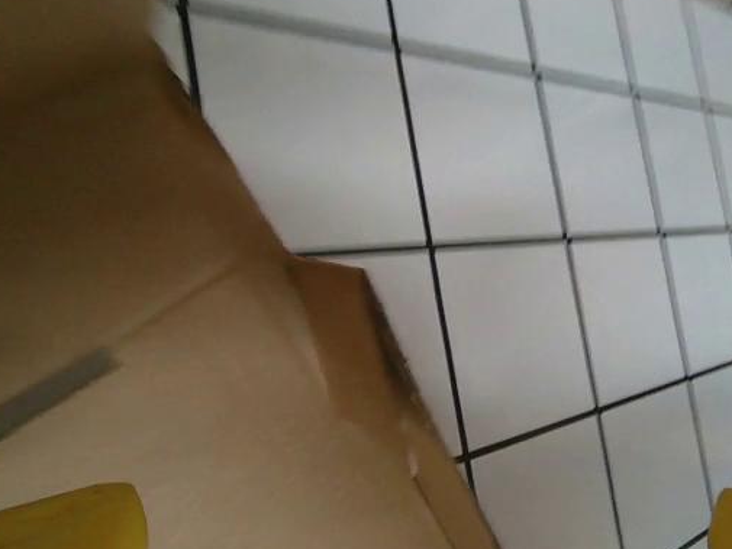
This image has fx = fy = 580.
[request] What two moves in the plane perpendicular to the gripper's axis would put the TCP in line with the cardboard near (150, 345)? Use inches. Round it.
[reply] Move the gripper 4 in left and 1 in down.
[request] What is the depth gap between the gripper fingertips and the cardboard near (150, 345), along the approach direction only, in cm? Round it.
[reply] Something like 10 cm.
